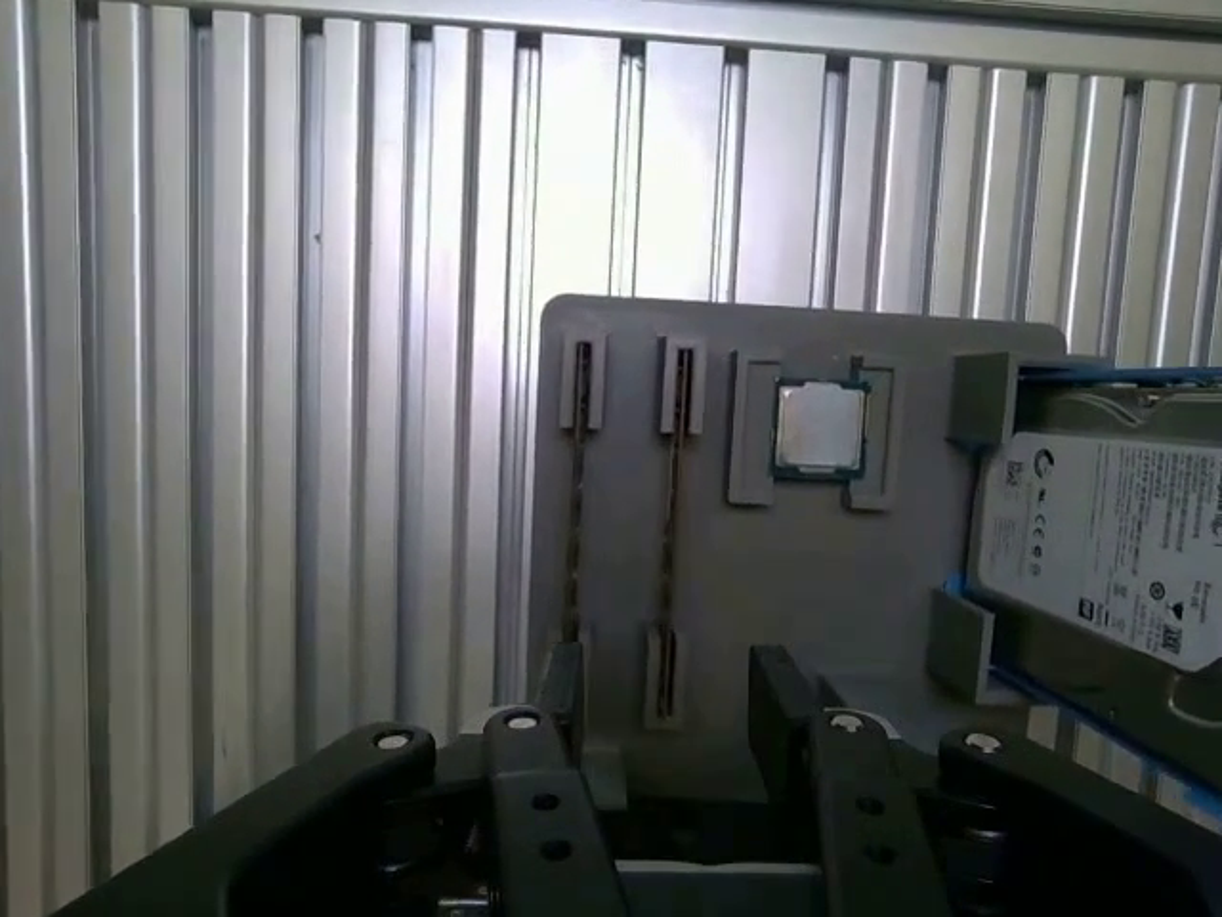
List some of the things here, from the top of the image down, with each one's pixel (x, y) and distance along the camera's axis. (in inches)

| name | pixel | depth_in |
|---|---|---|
| CPU processor | [820, 426] | 10.9 |
| gray plastic tray | [844, 585] | 11.6 |

